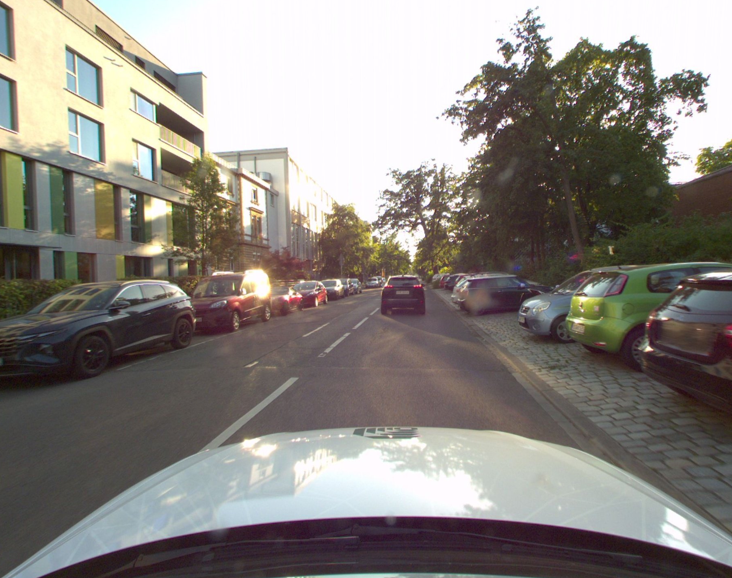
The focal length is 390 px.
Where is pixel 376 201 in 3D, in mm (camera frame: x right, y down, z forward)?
(1734, -13786, 61996)

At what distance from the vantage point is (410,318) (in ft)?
46.4

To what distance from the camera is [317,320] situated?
14.0m

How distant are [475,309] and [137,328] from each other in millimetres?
10833

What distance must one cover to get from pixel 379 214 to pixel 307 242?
11.9 meters

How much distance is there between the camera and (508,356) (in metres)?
7.20

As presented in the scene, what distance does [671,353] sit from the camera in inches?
145

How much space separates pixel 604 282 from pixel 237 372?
600 cm

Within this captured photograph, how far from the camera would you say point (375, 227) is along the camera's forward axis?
59.9 m

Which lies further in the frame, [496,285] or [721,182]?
[721,182]

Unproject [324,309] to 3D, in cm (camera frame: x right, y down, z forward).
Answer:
(-199, 96, 1913)

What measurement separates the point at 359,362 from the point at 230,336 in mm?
5617

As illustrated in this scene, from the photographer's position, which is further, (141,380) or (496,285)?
(496,285)

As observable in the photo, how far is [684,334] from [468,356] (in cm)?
380

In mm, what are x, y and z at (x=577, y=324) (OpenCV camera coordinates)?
(3397, 550, 6206)

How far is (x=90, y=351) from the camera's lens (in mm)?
6845

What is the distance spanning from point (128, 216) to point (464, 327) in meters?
20.2

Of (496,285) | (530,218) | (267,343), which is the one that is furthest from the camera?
(530,218)

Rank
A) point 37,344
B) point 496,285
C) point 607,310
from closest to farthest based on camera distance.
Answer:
1. point 607,310
2. point 37,344
3. point 496,285

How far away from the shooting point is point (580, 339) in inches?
245

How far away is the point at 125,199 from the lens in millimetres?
22186

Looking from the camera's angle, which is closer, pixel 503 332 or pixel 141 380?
pixel 141 380

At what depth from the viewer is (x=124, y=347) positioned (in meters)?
7.63
